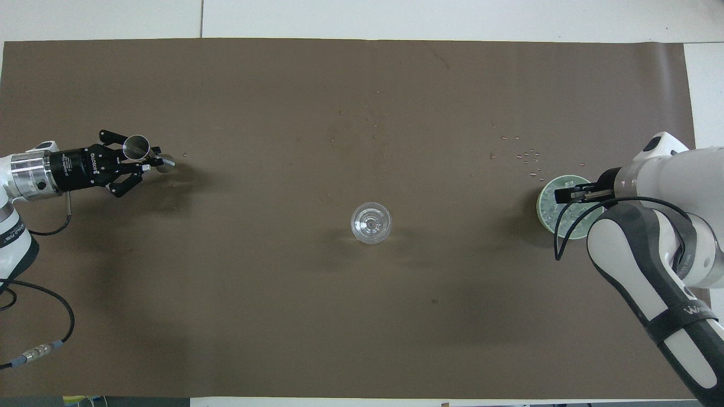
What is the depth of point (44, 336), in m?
0.819
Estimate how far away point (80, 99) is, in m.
0.886
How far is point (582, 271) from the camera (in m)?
0.841
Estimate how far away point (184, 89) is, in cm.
88.5
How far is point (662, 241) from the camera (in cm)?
44.7
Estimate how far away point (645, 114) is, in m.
0.880
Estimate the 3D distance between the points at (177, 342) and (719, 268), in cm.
90.9
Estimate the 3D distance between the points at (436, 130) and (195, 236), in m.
0.583
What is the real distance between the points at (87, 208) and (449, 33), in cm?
90.6
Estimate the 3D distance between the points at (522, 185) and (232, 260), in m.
0.658
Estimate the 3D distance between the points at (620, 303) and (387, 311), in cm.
50.5
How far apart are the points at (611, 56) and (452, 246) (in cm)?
57.6
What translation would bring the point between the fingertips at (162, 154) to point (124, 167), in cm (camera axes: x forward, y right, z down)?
-4.2, -5.1, 3.0
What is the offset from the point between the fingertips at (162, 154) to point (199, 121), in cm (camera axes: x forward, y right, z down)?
10.5, 3.1, -8.9
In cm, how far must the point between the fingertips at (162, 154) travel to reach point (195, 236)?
18.6
